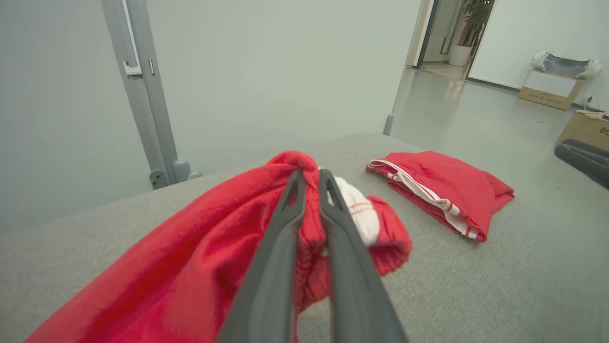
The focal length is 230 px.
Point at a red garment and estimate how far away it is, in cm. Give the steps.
Pixel: (453, 189)
Opposite edges: (396, 153), (491, 215)
Size in the image = sqrt((491 - 396)**2 + (215 - 153)**2) = 113 px
Physical size ~ 17.4 cm
Depth = focal length * physical size / size in the image = 230 * 17.4 / 113 = 35.4 cm
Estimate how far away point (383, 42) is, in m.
0.919
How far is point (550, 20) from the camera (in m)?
2.393
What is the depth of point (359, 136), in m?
0.601
